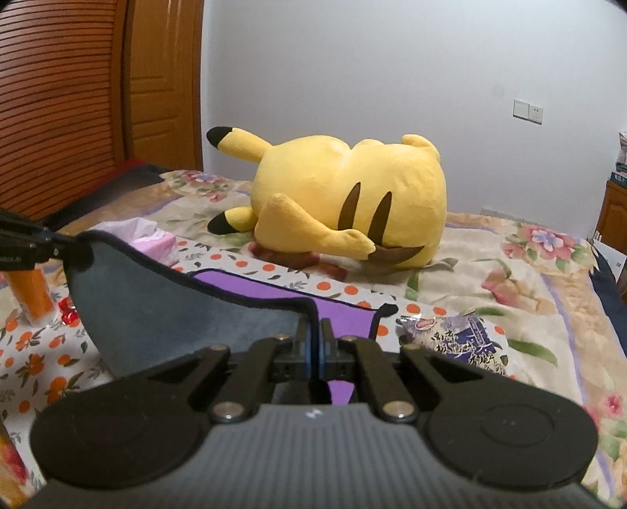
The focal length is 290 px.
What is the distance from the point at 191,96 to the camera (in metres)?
1.559

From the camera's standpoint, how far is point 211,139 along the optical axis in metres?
0.578

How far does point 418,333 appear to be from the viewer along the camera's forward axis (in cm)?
30.9

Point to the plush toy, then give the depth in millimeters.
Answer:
(349,204), 484 millimeters

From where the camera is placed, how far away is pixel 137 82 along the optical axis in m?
1.157

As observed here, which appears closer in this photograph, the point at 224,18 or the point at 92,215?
the point at 92,215

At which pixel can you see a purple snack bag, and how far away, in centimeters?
(455,345), 28.4 centimeters

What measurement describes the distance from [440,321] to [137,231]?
46.3 centimetres

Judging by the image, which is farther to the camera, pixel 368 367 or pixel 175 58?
pixel 175 58

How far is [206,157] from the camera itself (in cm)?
185.6

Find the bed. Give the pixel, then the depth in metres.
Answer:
(510,274), 0.500 metres

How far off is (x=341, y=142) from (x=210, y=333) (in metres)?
0.470

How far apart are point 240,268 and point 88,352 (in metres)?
0.278

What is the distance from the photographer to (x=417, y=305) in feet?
1.311

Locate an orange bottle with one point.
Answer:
(33,298)

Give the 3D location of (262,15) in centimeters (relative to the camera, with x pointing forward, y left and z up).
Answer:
(127.1, 31.8, 145.1)

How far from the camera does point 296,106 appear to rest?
1487 millimetres

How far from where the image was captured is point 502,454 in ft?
0.116

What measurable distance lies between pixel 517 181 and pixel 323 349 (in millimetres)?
1562

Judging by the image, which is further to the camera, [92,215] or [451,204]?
[451,204]

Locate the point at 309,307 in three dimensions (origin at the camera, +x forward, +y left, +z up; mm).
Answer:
(146, 3, -25)

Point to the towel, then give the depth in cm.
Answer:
(176, 309), 17.0 cm
